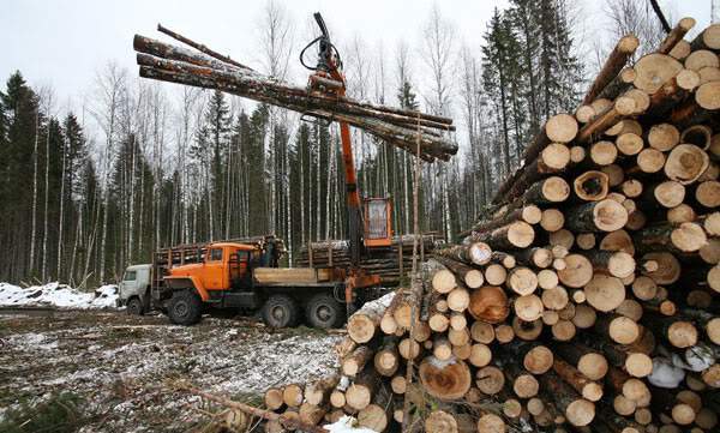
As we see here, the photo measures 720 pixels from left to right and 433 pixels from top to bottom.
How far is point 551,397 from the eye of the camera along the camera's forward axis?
2.97 metres

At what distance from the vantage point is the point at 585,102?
347cm

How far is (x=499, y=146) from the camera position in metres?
24.8

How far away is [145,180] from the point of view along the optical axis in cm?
2902

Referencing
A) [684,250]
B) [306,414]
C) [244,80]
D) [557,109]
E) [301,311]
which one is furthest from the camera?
[557,109]

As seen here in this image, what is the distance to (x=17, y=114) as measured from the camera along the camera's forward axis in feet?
94.0

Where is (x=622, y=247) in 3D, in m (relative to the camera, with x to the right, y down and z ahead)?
(1.95, 0.23, 2.78)

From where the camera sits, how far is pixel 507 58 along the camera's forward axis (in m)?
20.8

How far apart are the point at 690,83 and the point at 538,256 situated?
4.85 ft

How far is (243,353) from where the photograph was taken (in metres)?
6.84

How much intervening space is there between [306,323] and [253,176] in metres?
19.7

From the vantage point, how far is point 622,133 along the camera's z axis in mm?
2680

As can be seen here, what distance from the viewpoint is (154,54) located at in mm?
5066

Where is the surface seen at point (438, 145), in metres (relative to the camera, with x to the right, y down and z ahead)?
(1.07, -0.96, 5.07)

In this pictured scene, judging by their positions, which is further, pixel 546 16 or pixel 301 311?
pixel 546 16

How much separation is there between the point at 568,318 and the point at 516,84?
20428 mm

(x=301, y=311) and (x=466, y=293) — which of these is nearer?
(x=466, y=293)

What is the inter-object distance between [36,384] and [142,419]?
233 centimetres

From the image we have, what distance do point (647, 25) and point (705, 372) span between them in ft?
60.1

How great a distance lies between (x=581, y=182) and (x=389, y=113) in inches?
123

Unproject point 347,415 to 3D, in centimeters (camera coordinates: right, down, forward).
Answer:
(-10, 165, 310)

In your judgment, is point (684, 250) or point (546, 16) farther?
point (546, 16)

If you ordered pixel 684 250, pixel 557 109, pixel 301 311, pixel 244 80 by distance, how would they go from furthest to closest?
pixel 557 109
pixel 301 311
pixel 244 80
pixel 684 250
